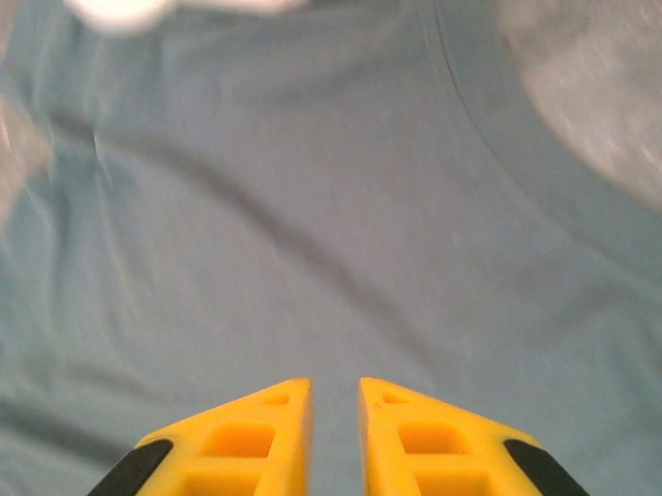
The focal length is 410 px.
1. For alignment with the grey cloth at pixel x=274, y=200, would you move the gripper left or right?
The answer is left.
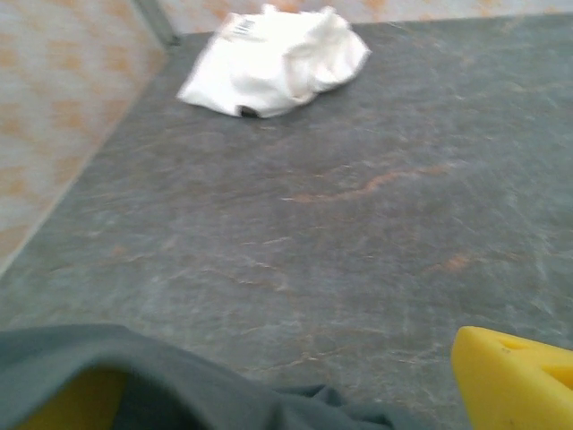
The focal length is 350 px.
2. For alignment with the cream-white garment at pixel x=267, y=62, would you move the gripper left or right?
The answer is left.
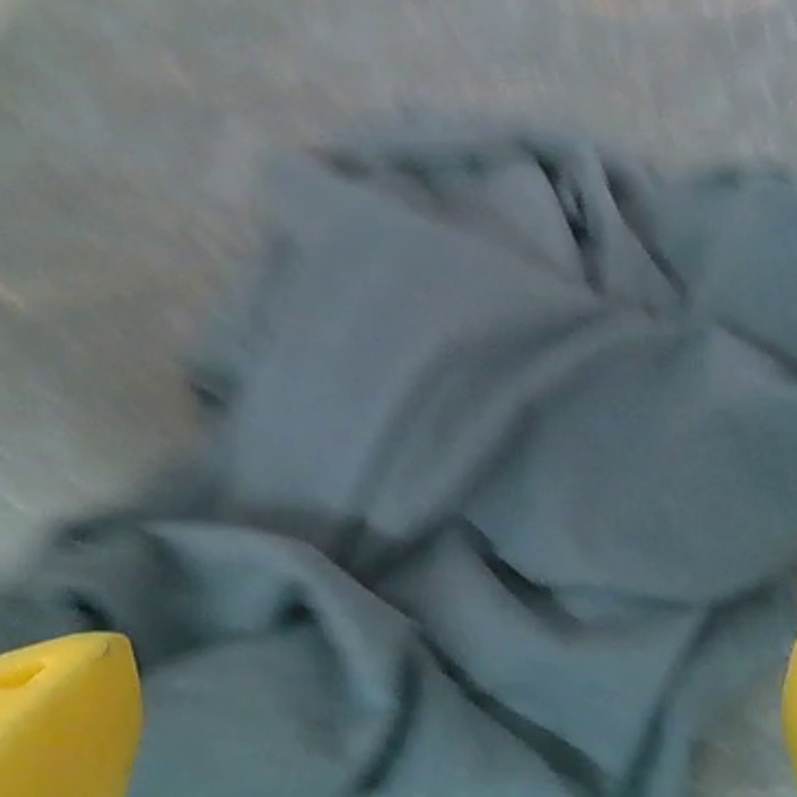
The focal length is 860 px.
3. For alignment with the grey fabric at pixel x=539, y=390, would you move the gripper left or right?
The answer is right.
